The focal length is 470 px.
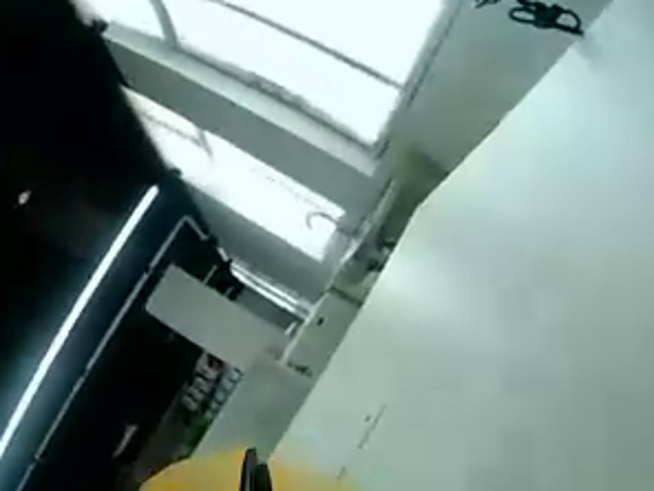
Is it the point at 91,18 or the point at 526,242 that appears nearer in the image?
the point at 526,242

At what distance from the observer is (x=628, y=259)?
21.4 centimetres

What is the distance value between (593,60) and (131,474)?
5730 millimetres

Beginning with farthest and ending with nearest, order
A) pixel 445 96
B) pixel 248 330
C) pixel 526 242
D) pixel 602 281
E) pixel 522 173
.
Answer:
pixel 248 330 → pixel 445 96 → pixel 522 173 → pixel 526 242 → pixel 602 281

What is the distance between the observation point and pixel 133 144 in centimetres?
351.1

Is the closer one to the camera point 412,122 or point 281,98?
point 412,122

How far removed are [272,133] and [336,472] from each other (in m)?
2.062

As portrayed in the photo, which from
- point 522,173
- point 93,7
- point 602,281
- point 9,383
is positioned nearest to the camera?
point 602,281

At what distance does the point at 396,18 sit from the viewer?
1.364 meters

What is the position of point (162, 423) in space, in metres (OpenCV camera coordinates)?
(-1.885, 2.108, 4.984)

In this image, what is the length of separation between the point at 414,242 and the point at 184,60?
187.8cm

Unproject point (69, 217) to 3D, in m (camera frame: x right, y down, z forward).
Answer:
(-1.919, -0.201, 3.136)

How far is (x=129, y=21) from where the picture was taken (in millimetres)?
2116

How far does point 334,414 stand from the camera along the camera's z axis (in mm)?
652

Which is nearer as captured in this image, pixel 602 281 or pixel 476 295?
pixel 602 281

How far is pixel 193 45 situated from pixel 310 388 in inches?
68.50

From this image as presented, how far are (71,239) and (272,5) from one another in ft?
8.581

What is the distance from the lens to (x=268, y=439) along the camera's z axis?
1.083 metres

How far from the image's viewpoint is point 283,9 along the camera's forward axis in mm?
1568

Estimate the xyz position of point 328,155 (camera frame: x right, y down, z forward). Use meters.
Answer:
(0.009, -0.432, 2.244)

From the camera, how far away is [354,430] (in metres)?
0.510

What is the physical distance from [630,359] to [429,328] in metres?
0.314

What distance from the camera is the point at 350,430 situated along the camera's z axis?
53.1cm
